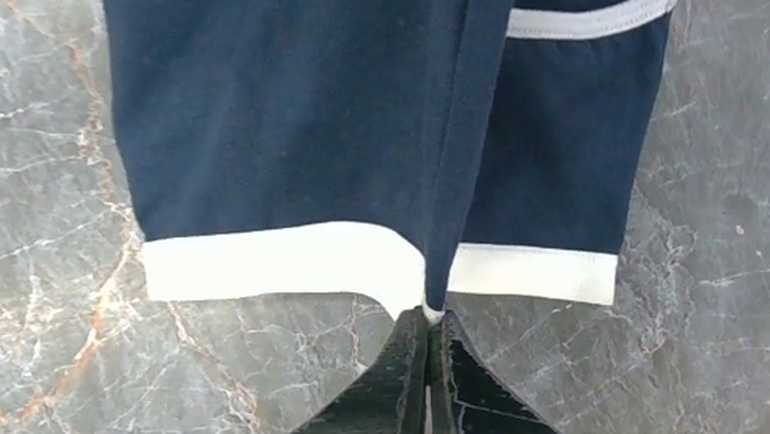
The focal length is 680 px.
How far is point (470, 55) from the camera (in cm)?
17.0
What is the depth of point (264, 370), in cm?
22.5
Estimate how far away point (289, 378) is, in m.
0.226
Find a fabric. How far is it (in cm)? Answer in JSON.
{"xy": [349, 137], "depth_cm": 20.0}
